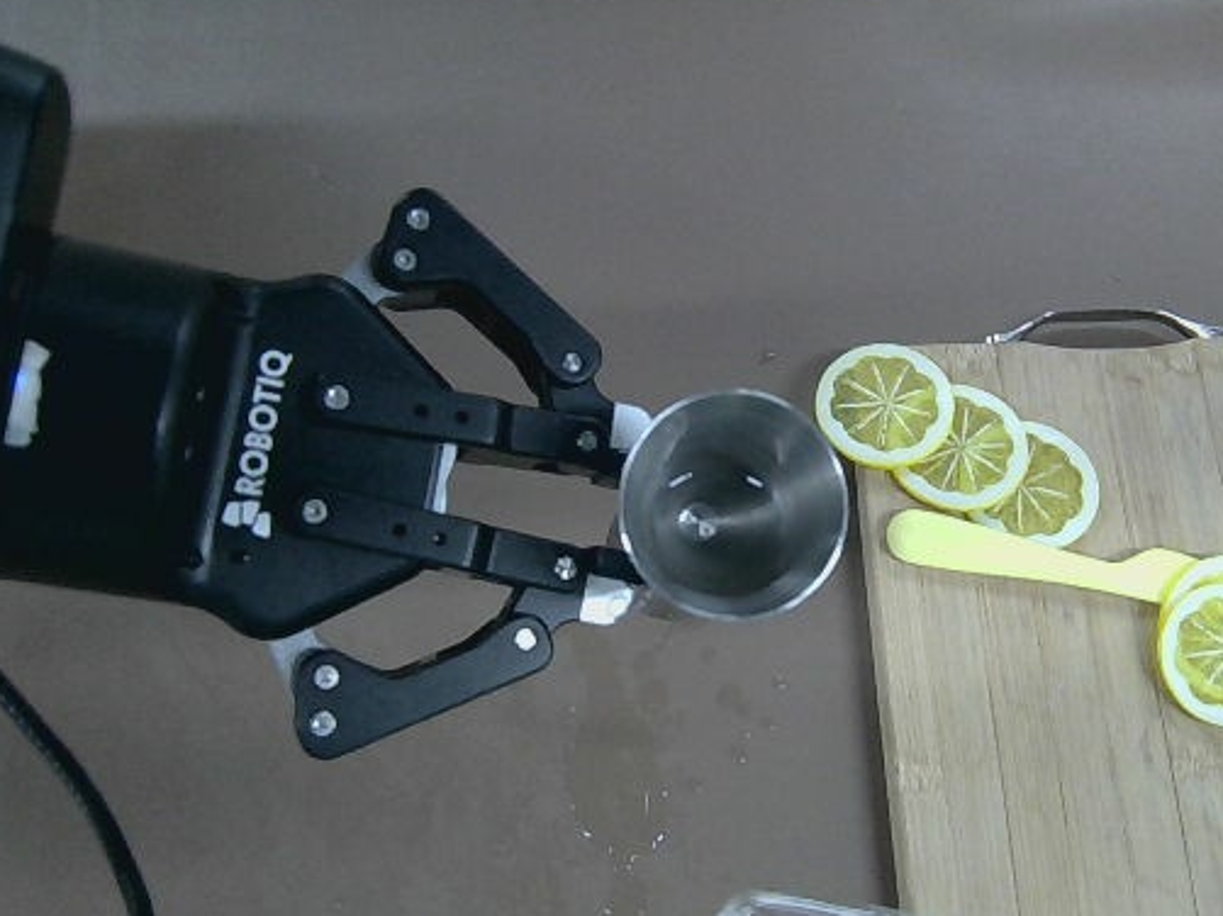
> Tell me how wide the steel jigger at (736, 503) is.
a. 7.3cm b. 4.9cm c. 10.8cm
b
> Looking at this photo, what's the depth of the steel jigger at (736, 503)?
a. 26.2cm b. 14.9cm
a
